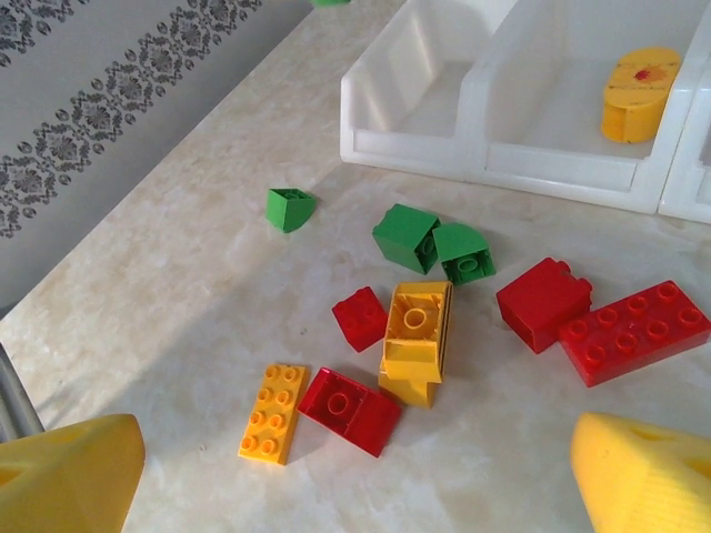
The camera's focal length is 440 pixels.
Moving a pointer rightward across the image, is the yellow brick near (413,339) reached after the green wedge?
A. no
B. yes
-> B. yes
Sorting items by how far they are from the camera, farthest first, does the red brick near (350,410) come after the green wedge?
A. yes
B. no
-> A. yes
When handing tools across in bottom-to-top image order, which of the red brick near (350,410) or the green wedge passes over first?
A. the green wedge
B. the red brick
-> B. the red brick
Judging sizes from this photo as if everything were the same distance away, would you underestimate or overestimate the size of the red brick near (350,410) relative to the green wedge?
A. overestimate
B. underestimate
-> A. overestimate
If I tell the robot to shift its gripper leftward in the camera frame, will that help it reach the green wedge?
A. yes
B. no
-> A. yes
